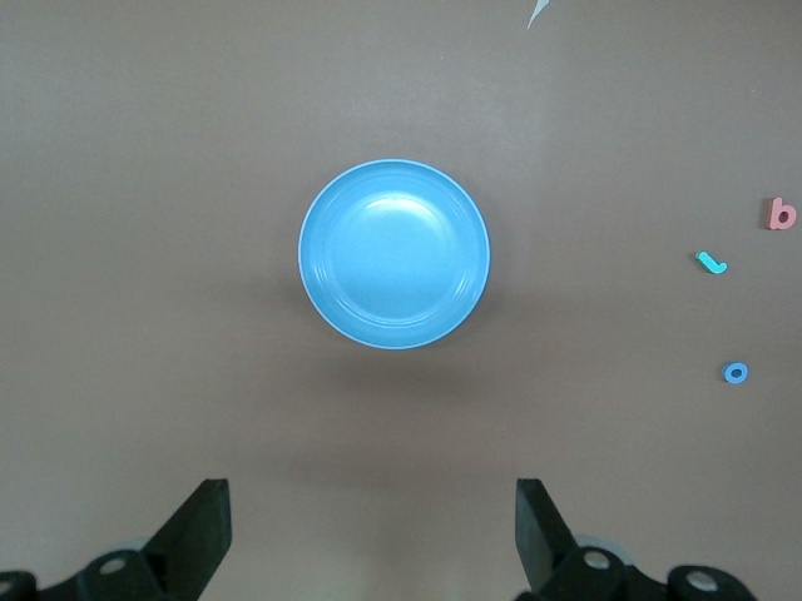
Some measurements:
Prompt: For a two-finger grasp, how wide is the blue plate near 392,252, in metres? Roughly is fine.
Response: Roughly 0.20 m.

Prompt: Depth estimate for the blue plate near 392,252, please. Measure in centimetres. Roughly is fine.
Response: Estimated at 52 cm.

